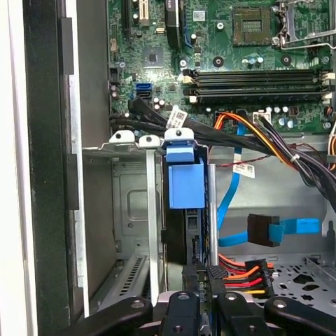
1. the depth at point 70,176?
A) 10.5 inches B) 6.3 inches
B)
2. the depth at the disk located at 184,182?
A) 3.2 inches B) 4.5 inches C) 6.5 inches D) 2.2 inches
C)
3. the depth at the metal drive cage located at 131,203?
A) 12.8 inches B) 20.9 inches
A)
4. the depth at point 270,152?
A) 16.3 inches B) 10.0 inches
B)
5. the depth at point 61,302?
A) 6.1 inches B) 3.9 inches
A)
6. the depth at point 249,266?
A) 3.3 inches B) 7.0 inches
B)
